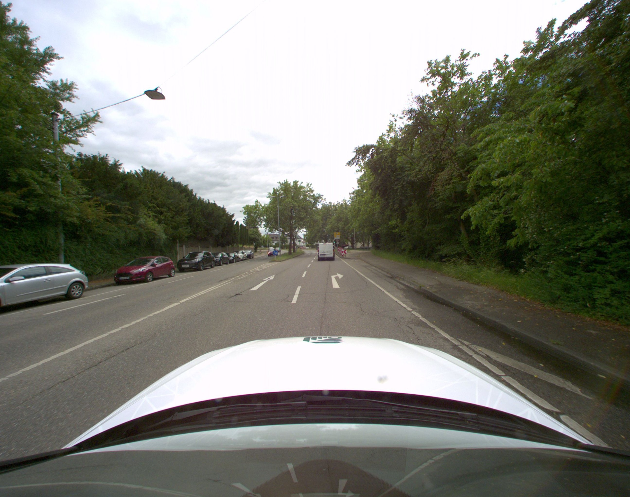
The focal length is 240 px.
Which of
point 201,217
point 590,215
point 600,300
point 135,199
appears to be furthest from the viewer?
point 201,217

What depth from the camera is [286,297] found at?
286 inches

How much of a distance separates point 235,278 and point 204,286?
2859 mm

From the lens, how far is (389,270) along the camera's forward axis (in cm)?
1385

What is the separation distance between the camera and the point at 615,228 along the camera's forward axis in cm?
443

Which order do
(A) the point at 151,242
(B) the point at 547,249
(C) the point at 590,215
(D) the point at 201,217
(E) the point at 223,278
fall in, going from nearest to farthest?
(C) the point at 590,215 → (B) the point at 547,249 → (E) the point at 223,278 → (A) the point at 151,242 → (D) the point at 201,217

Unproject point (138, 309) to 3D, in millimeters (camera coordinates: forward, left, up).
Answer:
(6485, 4982, -1694)

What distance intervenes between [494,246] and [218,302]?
10.7 metres

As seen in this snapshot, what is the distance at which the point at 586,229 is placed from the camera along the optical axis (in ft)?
16.3

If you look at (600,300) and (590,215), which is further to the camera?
(590,215)

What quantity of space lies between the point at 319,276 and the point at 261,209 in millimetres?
29787

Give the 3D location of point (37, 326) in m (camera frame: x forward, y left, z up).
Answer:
(5.24, 6.26, -1.74)

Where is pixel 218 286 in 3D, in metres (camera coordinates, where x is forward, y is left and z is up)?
(10.10, 4.34, -1.67)

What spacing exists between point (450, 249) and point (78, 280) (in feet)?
52.5

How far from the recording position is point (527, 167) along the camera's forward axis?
5.36 metres

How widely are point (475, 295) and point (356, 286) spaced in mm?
3800

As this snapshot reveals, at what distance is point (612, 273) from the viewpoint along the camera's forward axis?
466cm

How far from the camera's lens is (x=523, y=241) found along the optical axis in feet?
22.9

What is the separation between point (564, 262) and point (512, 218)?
1483mm

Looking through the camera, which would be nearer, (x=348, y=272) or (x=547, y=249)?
(x=547, y=249)

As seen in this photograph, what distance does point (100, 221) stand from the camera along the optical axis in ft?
43.9

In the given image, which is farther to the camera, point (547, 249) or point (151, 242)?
point (151, 242)

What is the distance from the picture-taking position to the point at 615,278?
4677 millimetres
